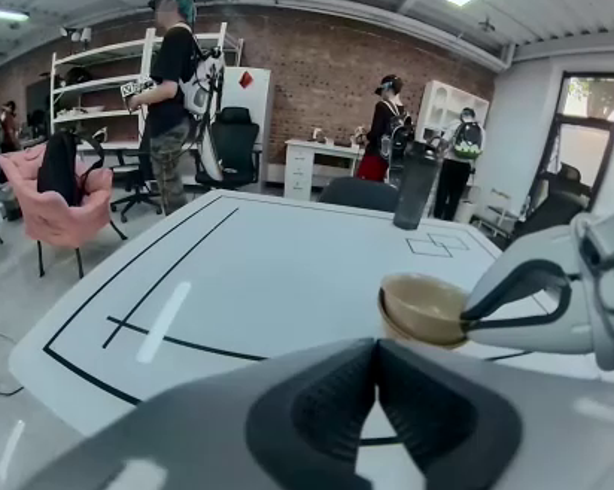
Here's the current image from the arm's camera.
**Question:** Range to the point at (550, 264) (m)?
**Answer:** 0.098 metres.

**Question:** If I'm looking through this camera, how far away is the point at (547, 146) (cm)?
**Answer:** 171.7 centimetres.

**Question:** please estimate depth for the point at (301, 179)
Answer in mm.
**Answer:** 2885 millimetres.

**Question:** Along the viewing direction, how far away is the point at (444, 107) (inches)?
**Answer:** 96.8 inches.

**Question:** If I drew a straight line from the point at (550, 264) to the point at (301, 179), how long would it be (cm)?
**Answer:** 292.8 centimetres.

